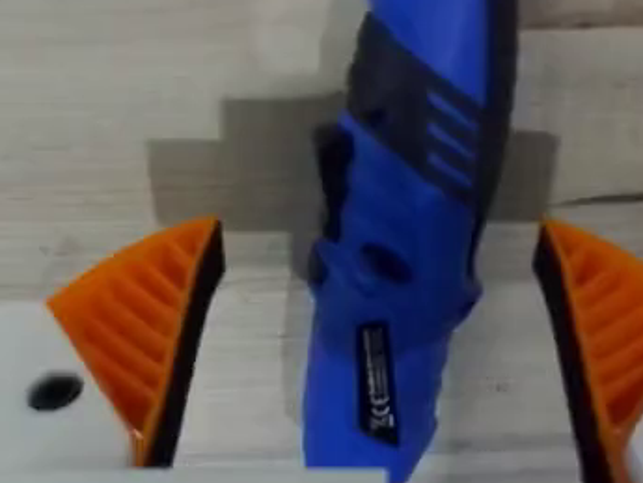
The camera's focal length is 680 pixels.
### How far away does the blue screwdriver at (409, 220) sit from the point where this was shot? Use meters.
around 0.194 m

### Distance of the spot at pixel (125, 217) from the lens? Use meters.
around 0.242 m

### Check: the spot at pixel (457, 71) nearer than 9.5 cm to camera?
no

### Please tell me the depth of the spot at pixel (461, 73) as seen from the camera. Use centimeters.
around 17.5 cm

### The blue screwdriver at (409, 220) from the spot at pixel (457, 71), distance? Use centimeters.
around 4.4 cm

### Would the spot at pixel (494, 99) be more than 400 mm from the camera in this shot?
no

